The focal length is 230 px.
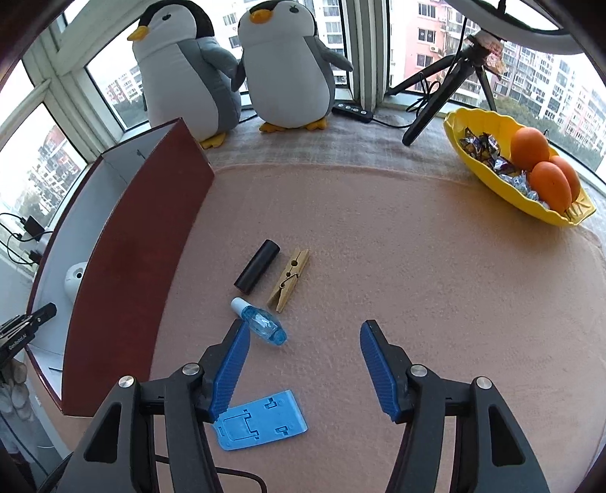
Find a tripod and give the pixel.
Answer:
[447,83]

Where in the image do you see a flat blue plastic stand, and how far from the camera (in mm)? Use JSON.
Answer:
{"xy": [261, 421], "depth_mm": 150}

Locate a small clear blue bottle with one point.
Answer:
[262,322]

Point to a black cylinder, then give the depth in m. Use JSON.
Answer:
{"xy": [256, 272], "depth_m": 0.201}

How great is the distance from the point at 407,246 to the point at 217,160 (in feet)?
0.940

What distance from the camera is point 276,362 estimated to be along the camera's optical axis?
0.579 ft

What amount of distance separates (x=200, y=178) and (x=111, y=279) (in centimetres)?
16.5

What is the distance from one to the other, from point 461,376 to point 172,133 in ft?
1.173

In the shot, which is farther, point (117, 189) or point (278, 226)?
point (117, 189)

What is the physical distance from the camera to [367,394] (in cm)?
15.5

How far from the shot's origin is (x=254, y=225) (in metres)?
0.240

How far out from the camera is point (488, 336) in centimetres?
15.3

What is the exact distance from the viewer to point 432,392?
0.061 m

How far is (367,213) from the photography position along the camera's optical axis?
0.227m

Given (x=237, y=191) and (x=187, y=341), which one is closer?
(x=187, y=341)

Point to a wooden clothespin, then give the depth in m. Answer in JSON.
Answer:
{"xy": [289, 280], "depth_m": 0.195}

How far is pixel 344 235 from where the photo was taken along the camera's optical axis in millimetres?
219

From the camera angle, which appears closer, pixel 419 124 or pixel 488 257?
pixel 488 257

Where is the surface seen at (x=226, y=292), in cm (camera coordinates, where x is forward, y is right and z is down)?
(21.0, -7.3, 2.7)

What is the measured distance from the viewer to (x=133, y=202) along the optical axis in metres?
0.162

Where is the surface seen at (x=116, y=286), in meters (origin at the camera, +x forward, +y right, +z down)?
(0.149, -0.158, 0.020)

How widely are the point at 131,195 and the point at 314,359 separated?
0.688ft
